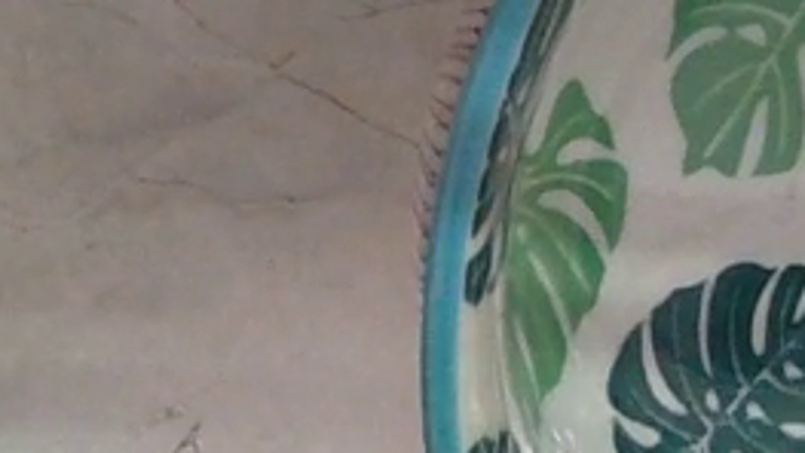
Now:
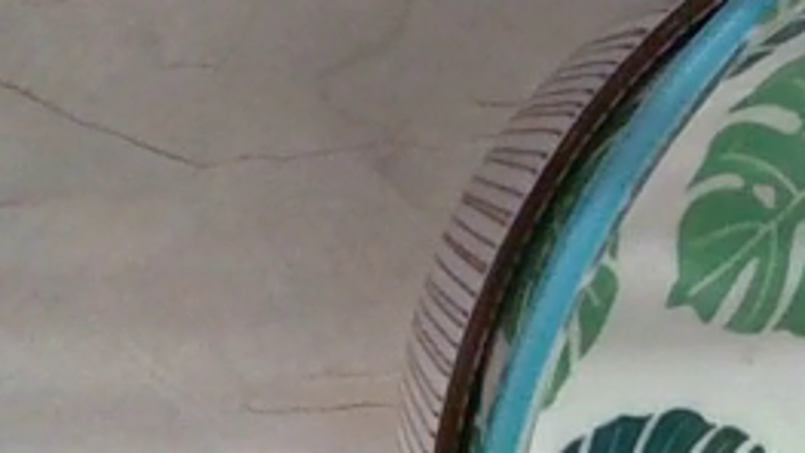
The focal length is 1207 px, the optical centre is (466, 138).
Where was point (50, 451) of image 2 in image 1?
[330, 422]
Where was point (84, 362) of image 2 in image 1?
[364, 344]
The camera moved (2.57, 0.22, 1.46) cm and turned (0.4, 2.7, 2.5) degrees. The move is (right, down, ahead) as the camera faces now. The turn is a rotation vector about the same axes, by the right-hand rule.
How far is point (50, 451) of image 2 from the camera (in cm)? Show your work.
Same point in image 1: (330, 422)
Lens distortion: small
With the camera's turn undone = (330, 422) rotated by (-0.4, -2.7, -2.5) degrees = (285, 440)
Shift in x = 285 - 50 = 235 px
Pixels from centre = 285 - 466 = -181 px
Depth = (focal length * move right - pixels from centre * move ahead) / shift = (1207 * 2.57 - (-181) * 1.46) / 235 = (3101.99 - (-264.26)) / 235 = 3366.25 / 235 = 14.3 cm
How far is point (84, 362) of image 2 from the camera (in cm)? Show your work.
Same point in image 1: (364, 344)
Lens distortion: small
With the camera's turn undone = (364, 344) rotated by (-0.4, -2.7, -2.5) degrees = (316, 359)
Shift in x = 316 - 84 = 232 px
Pixels from centre = 316 - 466 = -150 px
Depth = (focal length * move right - pixels from centre * move ahead) / shift = (1207 * 2.57 - (-150) * 1.46) / 232 = (3101.99 - (-219)) / 232 = 3320.99 / 232 = 14.3 cm
